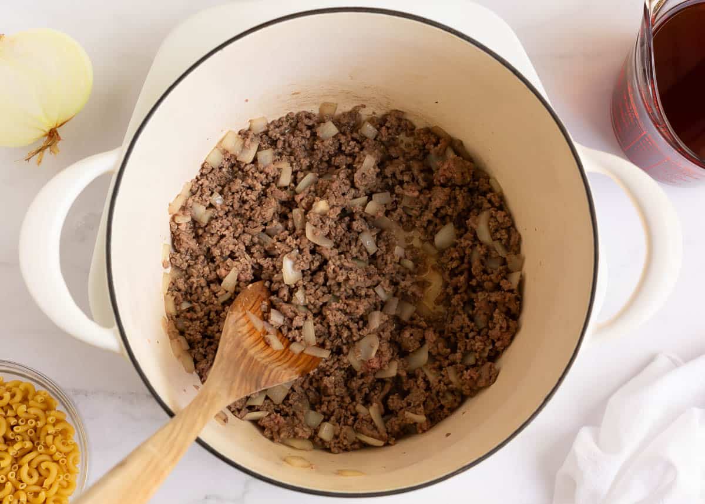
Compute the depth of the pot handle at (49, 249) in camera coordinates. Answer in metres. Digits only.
0.458
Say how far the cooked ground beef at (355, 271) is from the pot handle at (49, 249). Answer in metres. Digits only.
0.190
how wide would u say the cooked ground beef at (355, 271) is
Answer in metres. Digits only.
0.218
